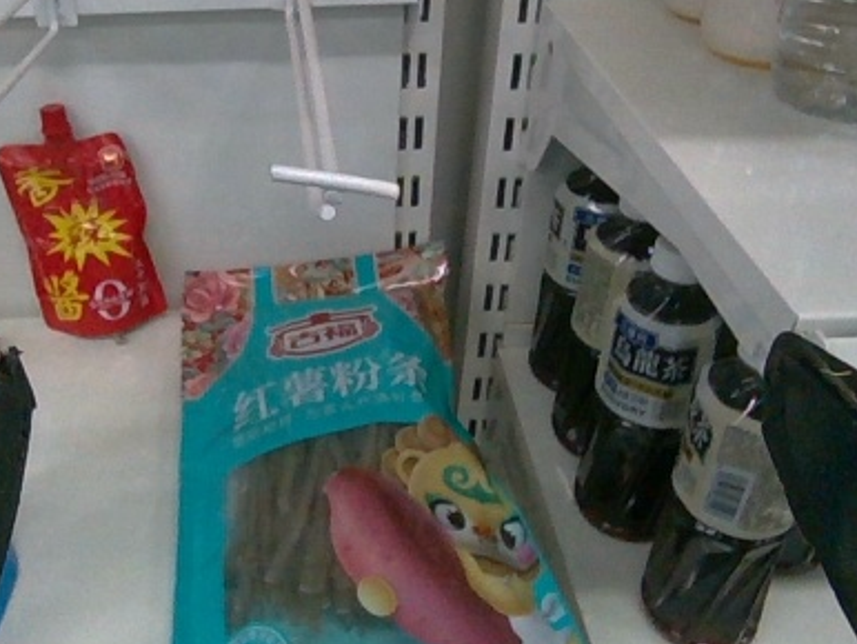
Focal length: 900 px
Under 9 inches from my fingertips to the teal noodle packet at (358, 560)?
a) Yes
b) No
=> b
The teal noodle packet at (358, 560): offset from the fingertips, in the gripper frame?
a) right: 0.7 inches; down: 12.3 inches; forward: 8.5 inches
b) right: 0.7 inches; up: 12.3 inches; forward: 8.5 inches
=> a
